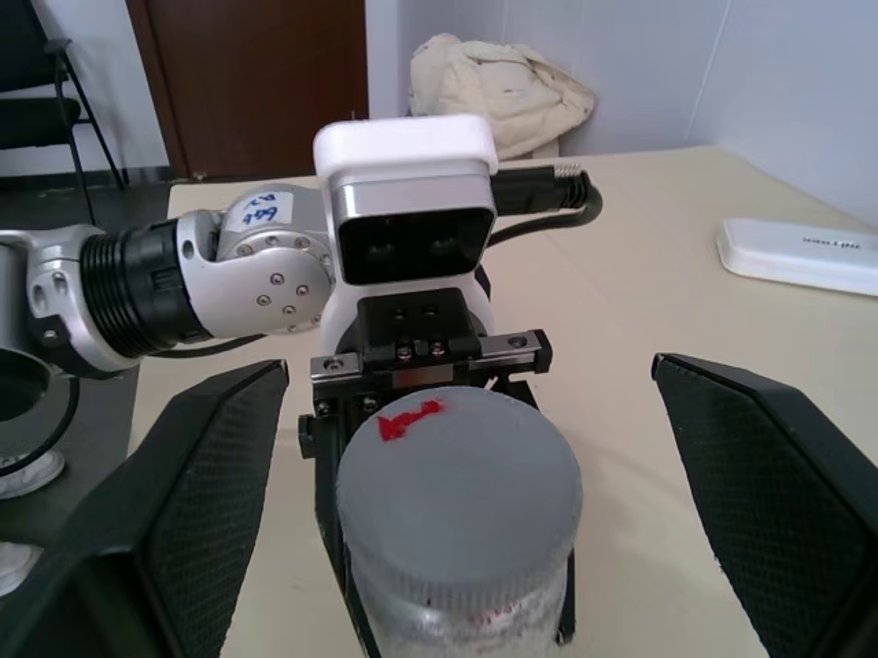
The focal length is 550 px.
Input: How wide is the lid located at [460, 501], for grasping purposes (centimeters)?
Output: 5 cm
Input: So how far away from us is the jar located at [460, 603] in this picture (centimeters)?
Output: About 9 cm from the camera.
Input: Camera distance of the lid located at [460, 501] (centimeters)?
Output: Around 10 cm.
